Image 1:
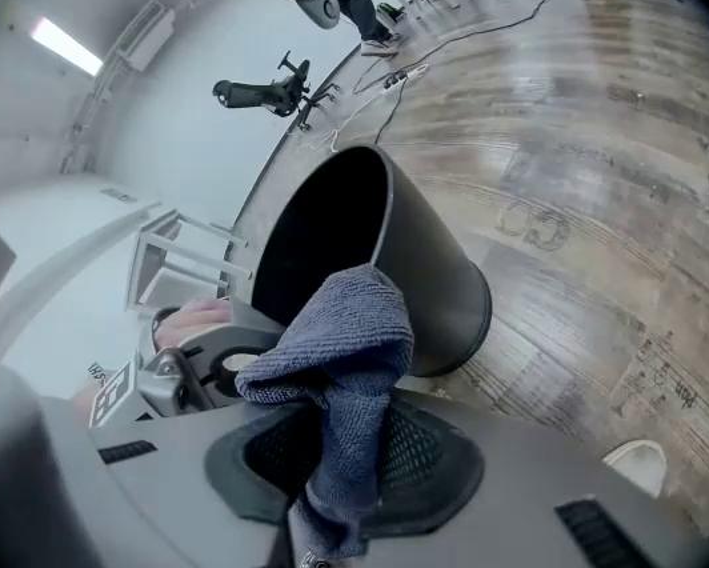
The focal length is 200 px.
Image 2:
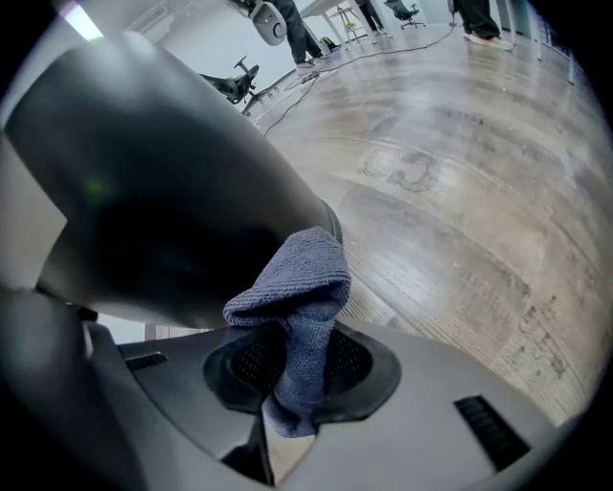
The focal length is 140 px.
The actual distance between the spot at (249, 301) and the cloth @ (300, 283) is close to 2.9 cm.
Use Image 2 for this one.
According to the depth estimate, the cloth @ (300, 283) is 6.8 cm from the camera.
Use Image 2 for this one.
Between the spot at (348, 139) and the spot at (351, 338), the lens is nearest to the spot at (351, 338).
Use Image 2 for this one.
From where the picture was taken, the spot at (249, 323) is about 7.6 cm away.
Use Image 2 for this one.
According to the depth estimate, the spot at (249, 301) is 7.0 cm from the camera.
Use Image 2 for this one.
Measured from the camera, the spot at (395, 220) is 14.8 cm away.
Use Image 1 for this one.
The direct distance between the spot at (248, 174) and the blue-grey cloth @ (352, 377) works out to 368.9 cm.
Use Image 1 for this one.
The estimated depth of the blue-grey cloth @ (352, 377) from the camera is 8.2 cm.
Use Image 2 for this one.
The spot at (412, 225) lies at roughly 13.5 cm from the camera.
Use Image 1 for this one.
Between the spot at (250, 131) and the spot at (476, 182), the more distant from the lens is the spot at (250, 131).
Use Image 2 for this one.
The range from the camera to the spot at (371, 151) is 19.8 cm.
